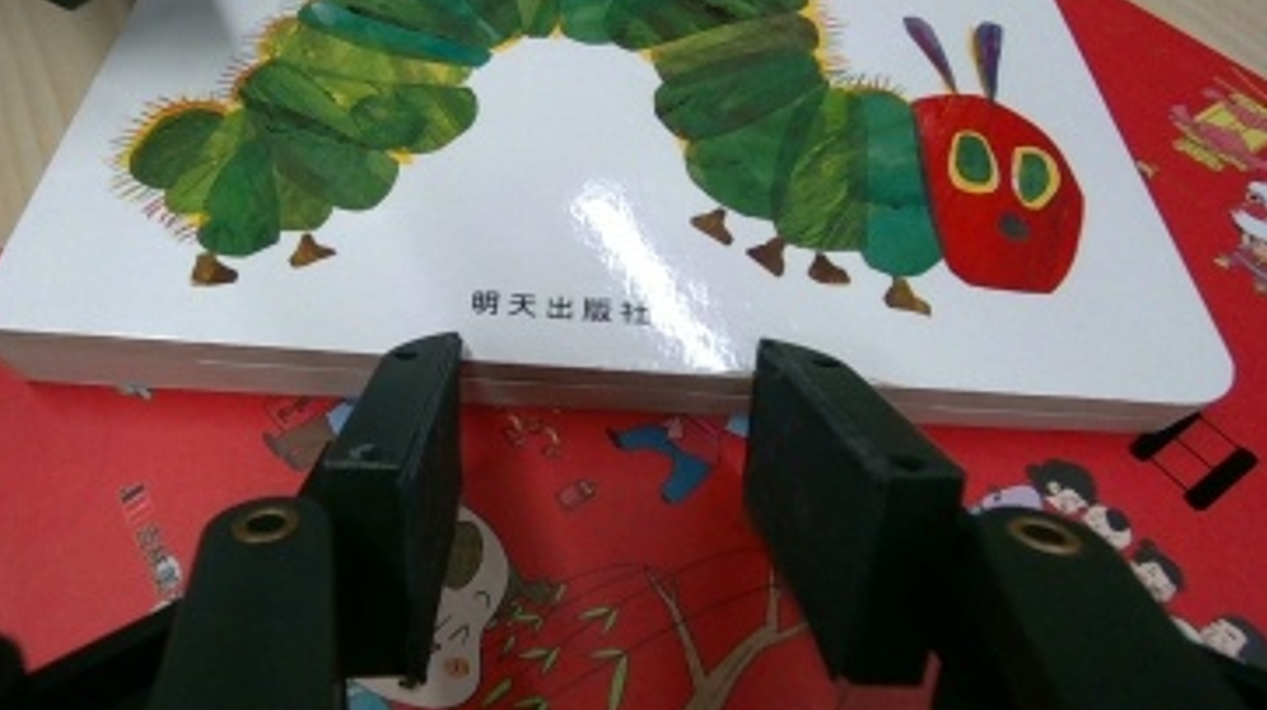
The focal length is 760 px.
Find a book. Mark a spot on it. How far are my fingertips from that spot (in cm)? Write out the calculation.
Where the fingertips would meet: pixel (591, 383), depth ≈ 11.2 cm
Book: pixel (610, 173), depth ≈ 10.8 cm
Ahead = object depth - fingertip depth = 10.8 - 11.2 = -0.4 cm
Right of the fingertips ≈ 0.3 cm
Down from the fingertips ≈ -3.0 cm
Distance = √(ahead² + right² + down²) = √((-0.4)² + 0.3² + (-3.0)²) = 3.0 cm
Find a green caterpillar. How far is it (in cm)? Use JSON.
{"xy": [348, 103], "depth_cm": 11.7}
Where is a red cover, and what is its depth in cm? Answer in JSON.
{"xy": [628, 655], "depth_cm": 9.7}
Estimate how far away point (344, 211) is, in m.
0.10
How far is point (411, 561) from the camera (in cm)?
6.7
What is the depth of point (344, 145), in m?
0.11
